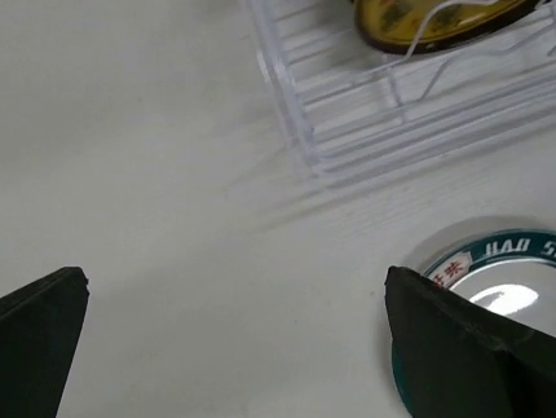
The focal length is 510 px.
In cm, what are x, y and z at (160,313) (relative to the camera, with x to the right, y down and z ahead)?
(-9.1, 8.2, 38.8)

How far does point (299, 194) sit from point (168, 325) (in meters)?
0.14

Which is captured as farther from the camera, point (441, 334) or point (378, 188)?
point (378, 188)

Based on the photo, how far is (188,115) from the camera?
1.215 feet

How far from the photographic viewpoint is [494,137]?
36.8 cm

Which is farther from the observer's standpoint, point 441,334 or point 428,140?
point 428,140

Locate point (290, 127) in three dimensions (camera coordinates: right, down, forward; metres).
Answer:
(0.008, -0.059, 0.370)

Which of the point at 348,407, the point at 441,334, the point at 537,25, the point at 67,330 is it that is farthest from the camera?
the point at 348,407

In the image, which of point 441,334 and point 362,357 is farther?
point 362,357

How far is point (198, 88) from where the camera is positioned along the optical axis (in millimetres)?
368

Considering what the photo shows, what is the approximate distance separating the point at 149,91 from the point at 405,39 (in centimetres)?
18.1

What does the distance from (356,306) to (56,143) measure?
0.26m

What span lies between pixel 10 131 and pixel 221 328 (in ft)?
0.72

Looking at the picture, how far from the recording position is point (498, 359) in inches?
3.31

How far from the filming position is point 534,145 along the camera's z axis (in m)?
0.37

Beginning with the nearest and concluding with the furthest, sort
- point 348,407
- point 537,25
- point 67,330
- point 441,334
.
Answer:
point 441,334 < point 67,330 < point 537,25 < point 348,407

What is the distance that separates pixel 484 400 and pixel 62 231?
356 mm

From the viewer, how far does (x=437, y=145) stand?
1.213ft

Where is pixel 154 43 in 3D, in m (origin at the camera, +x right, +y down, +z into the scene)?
(-0.090, -0.120, 0.365)

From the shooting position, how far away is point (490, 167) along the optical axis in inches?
14.58

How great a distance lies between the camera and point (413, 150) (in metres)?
0.37

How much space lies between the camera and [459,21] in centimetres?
32.8

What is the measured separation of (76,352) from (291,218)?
0.665 feet
